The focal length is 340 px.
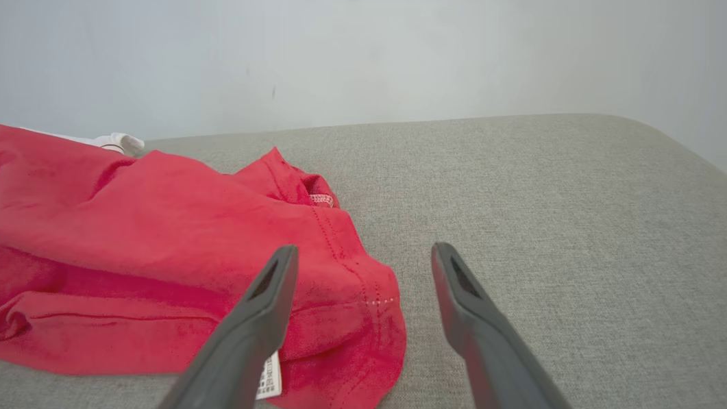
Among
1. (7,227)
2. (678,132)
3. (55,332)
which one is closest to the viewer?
(55,332)

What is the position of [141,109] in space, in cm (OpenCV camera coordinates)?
(-39.4, -16.7, 60.6)

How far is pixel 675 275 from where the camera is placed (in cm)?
18.6

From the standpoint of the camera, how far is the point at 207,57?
1.818ft

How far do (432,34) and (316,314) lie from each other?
50.1 centimetres

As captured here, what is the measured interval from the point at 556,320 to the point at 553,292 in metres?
0.018

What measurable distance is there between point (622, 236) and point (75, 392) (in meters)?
0.326

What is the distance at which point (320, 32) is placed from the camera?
528mm

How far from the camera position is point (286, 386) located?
14.2 centimetres

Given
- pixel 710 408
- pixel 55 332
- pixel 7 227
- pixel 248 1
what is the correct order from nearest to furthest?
pixel 710 408, pixel 55 332, pixel 7 227, pixel 248 1

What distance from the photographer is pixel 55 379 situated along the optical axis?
0.543 feet

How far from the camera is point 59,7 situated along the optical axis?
517 millimetres

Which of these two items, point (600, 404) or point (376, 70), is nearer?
point (600, 404)

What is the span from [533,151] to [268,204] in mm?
254

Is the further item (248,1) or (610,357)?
(248,1)

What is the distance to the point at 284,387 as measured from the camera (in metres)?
0.142

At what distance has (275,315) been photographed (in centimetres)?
8.4

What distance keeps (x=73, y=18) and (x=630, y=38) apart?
0.870m

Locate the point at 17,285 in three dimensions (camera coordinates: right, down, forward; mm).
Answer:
(-199, 46, 188)

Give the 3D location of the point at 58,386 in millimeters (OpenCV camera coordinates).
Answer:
(-154, 91, 163)

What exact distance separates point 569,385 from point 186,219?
20.9 centimetres

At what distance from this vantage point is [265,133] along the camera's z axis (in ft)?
1.348
